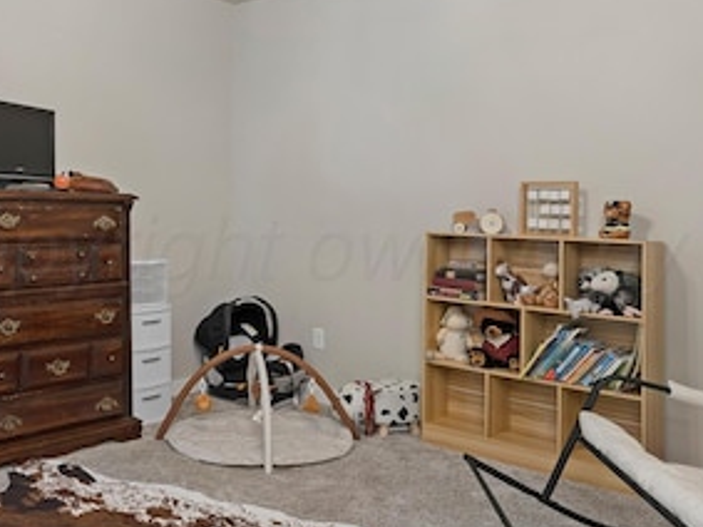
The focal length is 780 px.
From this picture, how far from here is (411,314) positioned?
15.0ft

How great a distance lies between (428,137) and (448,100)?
228 mm

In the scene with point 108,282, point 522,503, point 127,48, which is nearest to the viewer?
point 522,503

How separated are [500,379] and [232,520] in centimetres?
169

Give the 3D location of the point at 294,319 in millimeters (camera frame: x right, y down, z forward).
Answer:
(-386, 358, 5037)

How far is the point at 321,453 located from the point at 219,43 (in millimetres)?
2861

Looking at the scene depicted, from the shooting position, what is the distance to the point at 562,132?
4.05 meters

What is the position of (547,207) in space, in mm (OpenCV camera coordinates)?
(937, -275, 3969)

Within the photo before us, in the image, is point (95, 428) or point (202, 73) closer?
point (95, 428)

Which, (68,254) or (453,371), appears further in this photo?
(453,371)

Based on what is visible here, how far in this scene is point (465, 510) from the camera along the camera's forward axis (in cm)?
316

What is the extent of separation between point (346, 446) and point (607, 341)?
1335 millimetres

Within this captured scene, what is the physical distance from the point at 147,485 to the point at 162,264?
5.28 feet

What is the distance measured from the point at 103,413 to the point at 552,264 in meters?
2.34

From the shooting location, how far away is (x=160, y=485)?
327 centimetres

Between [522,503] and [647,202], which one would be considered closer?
[522,503]

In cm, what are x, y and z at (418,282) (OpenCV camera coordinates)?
(36, 10, 454)

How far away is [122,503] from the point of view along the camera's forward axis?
3052mm

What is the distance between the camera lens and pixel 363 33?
4.67m

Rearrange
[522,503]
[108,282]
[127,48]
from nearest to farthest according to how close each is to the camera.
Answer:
[522,503] → [108,282] → [127,48]

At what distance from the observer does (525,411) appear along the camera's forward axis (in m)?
4.11

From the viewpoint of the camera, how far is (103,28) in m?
4.41

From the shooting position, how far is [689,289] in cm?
376
